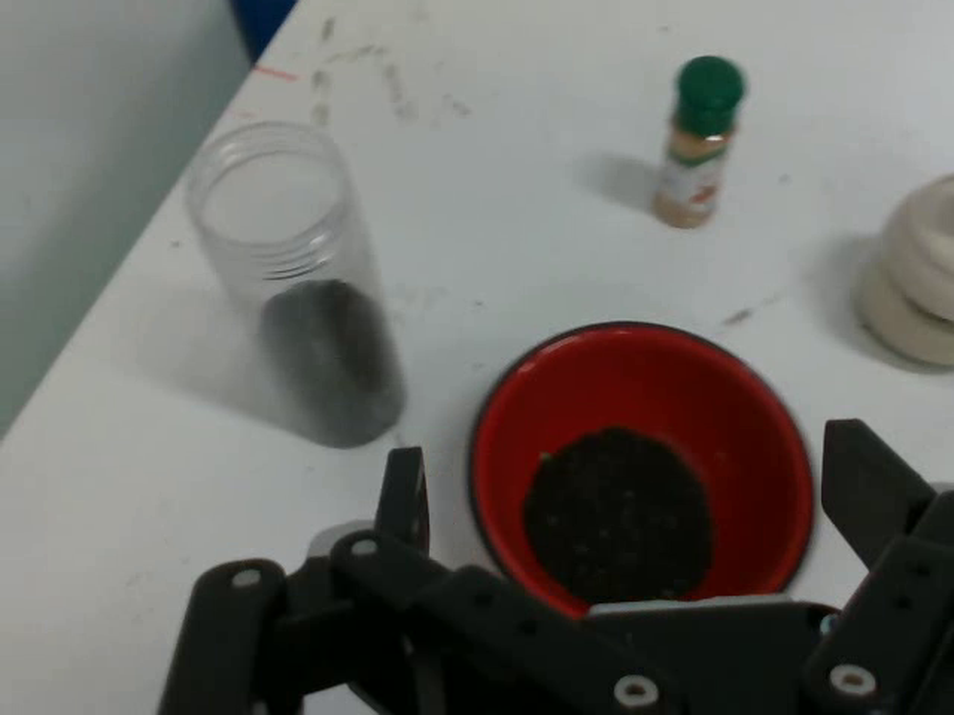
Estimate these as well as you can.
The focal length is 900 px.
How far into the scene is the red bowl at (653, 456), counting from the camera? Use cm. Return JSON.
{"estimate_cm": 45.4}
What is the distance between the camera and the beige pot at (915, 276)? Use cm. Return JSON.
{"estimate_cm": 43.5}
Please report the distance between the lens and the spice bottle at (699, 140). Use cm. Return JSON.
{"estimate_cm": 47.4}
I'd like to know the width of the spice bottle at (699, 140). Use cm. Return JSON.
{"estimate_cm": 3.0}
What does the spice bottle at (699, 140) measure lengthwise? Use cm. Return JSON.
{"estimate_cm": 10.1}
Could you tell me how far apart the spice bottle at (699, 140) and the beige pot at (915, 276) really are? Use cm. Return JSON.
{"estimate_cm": 12.6}
